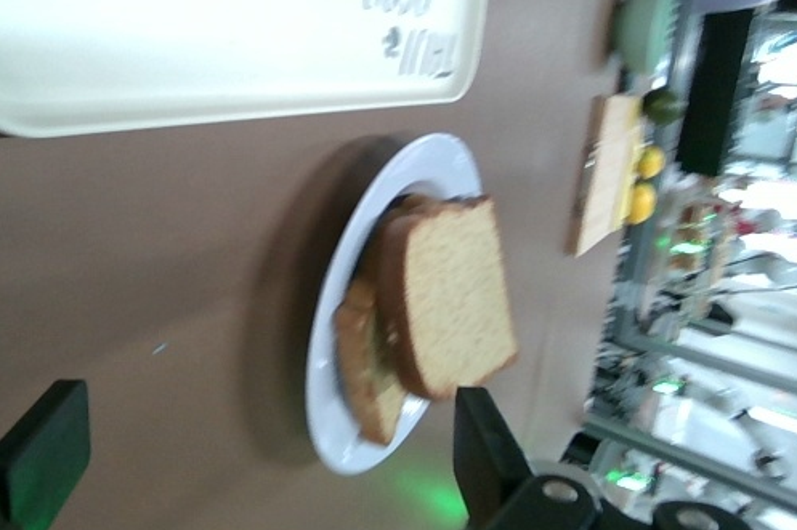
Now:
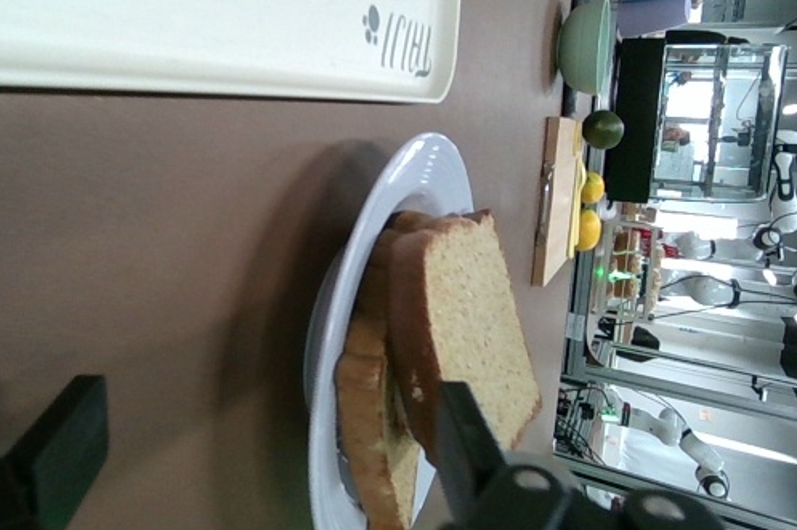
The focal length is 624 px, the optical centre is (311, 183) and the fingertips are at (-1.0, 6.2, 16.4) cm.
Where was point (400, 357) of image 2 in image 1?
[383, 310]
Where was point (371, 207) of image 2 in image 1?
[370, 196]
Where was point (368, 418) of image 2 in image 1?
[356, 353]
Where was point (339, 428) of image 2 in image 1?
[336, 359]
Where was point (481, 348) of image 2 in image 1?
[456, 309]
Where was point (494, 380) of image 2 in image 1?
[465, 334]
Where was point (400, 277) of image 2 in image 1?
[389, 251]
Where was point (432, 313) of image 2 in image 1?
[409, 280]
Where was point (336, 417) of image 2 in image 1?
[334, 350]
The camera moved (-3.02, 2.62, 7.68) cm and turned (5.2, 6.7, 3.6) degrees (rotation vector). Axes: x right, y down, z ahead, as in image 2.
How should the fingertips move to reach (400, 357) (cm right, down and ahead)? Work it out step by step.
Same point in image 1: (383, 310)
Lens distortion: small
Without the rotation = (383, 310) rotated by (-5.2, -6.7, -3.6) degrees = (320, 366)
Parallax in x = 320 - 400 = -80 px
Pixels from centre = 320 - 311 = 9 px
Depth = (focal length * move right - pixels from centre * move ahead) / parallax = (624 * (-3.02) - 9 * 7.68) / (-80) = (-1884.48 - 69.12) / (-80) = -1953.6 / (-80) = 24.4 cm
Right of the camera = (x - centre x) * depth / focal length = (400 - 311) * 24.4 / 624 = 3.5 cm
Down from the camera = (y - centre y) * depth / focal length = (357 - 183) * 24.4 / 624 = 6.8 cm
Offset = (right, down, depth) - fingertips = (3.5, 6.8, 24.4) - (-1.0, 6.2, 16.4) = (4.5, 0.6, 8.0) cm
Between the fingers? no
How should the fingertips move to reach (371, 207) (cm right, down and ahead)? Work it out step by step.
Same point in image 1: (370, 196)
Lens distortion: small
Without the rotation = (370, 196) rotated by (-5.2, -6.7, -3.6) degrees = (299, 251)
Parallax in x = 299 - 371 = -72 px
Pixels from centre = 299 - 311 = -12 px
Depth = (focal length * move right - pixels from centre * move ahead) / parallax = (624 * (-3.02) - (-12) * 7.68) / (-72) = (-1884.48 - (-92.16)) / (-72) = -1792.32 / (-72) = 24.9 cm
Right of the camera = (x - centre x) * depth / focal length = (371 - 311) * 24.9 / 624 = 2.4 cm
Down from the camera = (y - centre y) * depth / focal length = (207 - 183) * 24.9 / 624 = 1.0 cm
Offset = (right, down, depth) - fingertips = (2.4, 1.0, 24.9) - (-1.0, 6.2, 16.4) = (3.4, -5.2, 8.5) cm
Between the fingers? no
